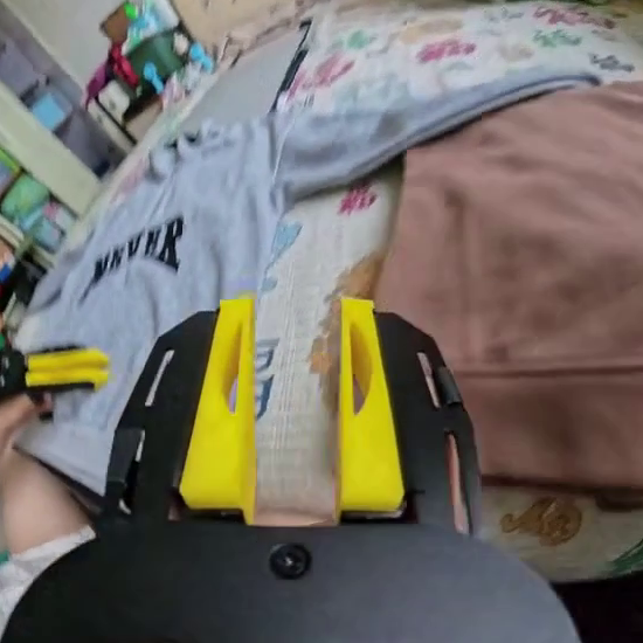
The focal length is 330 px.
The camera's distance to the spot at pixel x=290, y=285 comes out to 0.36 m.
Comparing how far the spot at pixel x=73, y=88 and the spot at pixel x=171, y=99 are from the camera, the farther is the spot at pixel x=73, y=88.
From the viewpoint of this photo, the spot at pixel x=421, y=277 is 0.25 m away.
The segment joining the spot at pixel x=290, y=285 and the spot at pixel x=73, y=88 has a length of 3.08 m.
